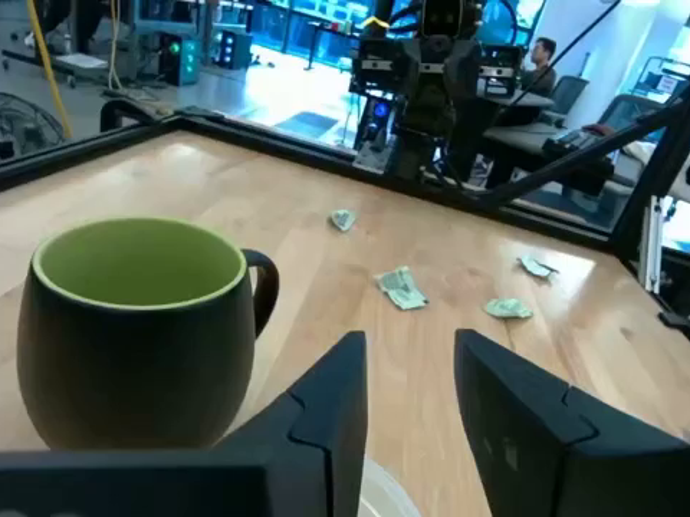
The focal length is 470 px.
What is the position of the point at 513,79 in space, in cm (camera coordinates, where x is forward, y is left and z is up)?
(51.7, -19.1, 20.2)

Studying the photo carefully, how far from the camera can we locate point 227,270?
0.749ft

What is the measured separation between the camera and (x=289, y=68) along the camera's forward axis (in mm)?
4496

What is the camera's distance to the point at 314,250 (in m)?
0.484

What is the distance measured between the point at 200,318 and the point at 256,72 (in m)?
4.836

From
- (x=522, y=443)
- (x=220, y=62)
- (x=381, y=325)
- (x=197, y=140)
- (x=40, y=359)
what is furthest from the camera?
(x=220, y=62)

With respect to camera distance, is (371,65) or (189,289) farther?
(371,65)

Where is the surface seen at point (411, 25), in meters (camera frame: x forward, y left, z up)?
(0.559, -0.081, 0.282)

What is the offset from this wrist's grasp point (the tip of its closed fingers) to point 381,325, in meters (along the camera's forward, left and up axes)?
(0.283, -0.016, -0.036)

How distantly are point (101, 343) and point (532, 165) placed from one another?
41.31 inches

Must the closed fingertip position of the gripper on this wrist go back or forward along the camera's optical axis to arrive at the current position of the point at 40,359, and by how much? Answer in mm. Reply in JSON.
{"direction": "forward", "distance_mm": 72}

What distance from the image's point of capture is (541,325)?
1.500ft

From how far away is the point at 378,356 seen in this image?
35.1 centimetres

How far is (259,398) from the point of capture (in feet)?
0.942

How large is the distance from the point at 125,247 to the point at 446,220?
1.648 feet

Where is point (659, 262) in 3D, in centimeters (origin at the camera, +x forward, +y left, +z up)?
(64.1, -44.8, -0.5)

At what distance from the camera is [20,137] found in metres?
1.565

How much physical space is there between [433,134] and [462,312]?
13.82 inches

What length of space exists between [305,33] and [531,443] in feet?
15.499

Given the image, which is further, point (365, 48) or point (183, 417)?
point (365, 48)

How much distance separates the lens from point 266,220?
1.714ft

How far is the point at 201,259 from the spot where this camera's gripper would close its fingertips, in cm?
15.4

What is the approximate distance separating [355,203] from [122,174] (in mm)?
287

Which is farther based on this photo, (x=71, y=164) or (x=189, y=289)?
(x=71, y=164)

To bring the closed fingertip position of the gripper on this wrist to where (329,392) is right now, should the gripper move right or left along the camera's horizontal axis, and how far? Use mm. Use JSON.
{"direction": "left", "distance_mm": 17}

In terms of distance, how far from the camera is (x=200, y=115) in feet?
2.546

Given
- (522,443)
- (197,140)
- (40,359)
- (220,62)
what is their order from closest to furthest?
(522,443), (40,359), (197,140), (220,62)
